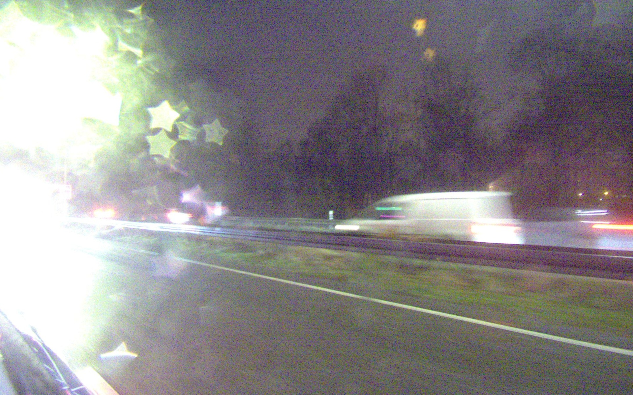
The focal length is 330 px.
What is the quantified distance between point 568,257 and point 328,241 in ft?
14.0

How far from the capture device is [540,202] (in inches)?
291

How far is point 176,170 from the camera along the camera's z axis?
44.2 meters

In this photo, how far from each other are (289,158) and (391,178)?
649 inches

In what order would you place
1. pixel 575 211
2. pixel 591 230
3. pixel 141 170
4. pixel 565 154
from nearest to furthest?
pixel 591 230
pixel 575 211
pixel 565 154
pixel 141 170

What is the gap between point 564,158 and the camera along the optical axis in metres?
17.3

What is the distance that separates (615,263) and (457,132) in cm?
2840

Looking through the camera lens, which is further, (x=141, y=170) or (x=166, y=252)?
(x=141, y=170)

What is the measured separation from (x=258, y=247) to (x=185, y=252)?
2.33 meters

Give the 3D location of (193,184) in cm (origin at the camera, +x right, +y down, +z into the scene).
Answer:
(-1321, -130, 3682)

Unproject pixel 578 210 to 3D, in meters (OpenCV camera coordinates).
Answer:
(8.01, 0.40, 9.88)

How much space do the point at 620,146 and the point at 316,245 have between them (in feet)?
50.3

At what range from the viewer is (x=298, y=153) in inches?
1932

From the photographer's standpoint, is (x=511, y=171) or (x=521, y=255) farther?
(x=511, y=171)

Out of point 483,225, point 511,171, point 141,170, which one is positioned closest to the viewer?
point 483,225

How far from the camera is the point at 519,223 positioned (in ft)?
24.6

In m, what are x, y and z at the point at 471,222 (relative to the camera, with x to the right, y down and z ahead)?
(3.97, 0.62, 8.15)

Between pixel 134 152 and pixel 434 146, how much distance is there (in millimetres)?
47434

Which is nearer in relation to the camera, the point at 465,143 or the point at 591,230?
the point at 591,230

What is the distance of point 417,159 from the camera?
104 ft

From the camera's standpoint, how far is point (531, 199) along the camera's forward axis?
24.5 feet

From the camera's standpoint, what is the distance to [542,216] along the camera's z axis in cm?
729

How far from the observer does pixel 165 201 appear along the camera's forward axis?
146 feet
